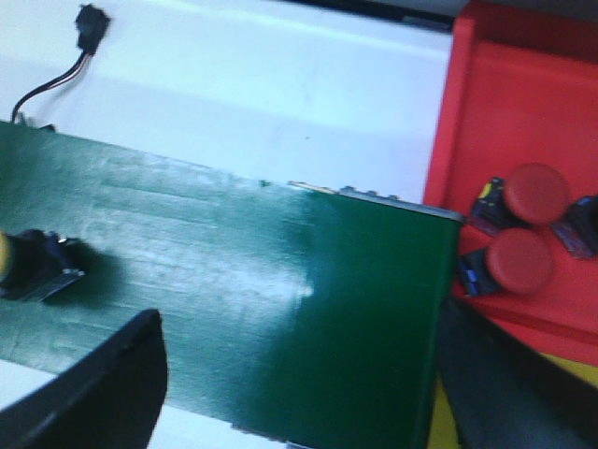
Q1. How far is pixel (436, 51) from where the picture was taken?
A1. 38.5 cm

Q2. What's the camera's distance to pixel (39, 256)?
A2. 24.9 cm

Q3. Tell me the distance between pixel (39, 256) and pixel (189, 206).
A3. 8.6 cm

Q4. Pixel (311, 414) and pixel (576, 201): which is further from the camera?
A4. pixel (576, 201)

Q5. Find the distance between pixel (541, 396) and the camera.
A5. 7.1 cm

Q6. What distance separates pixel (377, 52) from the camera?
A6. 38.9 cm

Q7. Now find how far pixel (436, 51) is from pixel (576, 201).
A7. 16.1 cm

